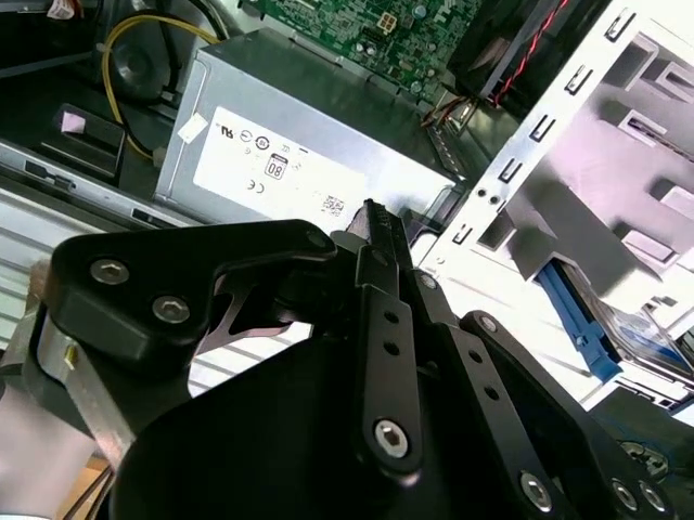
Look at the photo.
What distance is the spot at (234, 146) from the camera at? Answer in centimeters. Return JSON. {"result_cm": 21}
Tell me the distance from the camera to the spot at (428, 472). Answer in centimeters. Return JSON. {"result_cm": 7}
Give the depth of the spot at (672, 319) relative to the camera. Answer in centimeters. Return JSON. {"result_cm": 45}
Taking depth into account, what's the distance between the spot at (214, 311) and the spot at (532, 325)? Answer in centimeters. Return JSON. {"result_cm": 44}
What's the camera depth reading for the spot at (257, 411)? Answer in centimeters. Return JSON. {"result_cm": 7}
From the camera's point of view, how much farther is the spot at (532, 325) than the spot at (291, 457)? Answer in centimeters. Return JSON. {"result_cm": 40}
